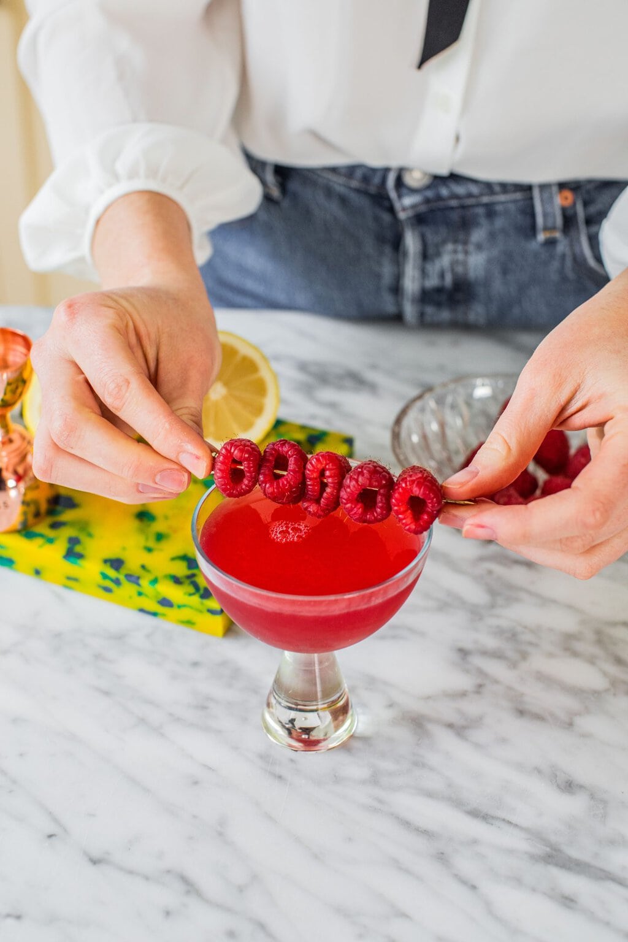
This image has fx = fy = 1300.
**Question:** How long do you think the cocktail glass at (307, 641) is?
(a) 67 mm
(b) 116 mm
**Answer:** b

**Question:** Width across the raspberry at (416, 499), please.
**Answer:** 20 mm

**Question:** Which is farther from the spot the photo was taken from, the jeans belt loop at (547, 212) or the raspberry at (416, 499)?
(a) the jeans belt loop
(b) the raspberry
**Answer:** a

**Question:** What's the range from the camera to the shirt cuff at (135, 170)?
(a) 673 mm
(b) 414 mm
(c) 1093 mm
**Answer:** a

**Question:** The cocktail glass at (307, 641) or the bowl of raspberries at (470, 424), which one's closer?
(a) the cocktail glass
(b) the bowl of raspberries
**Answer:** a

